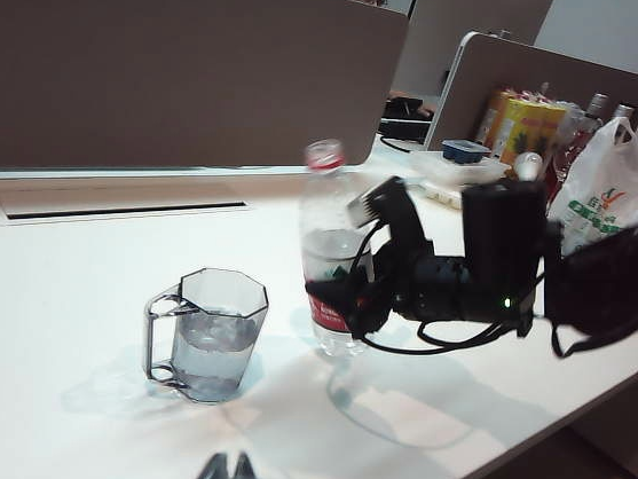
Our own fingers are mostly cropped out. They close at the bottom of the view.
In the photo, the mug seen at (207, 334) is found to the left of the gripper.
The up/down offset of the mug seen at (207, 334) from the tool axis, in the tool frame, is 18.6 cm down.
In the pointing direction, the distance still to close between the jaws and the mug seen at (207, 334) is 29.4 cm.
